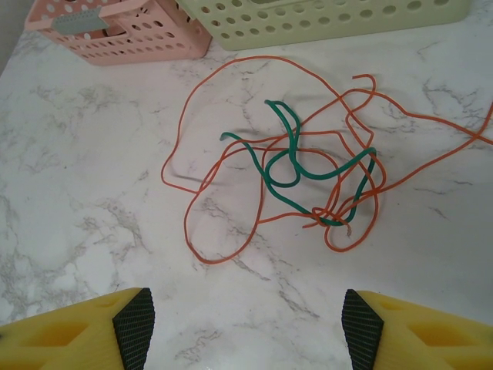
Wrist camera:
Question: If the robot turns its camera a little to the right, does the pink basket at (110,32) move toward the middle of the view?
Answer: no

Question: If you ran np.flipud on the photo, which side would the pink basket at (110,32) appear on, right or left?
Answer: left

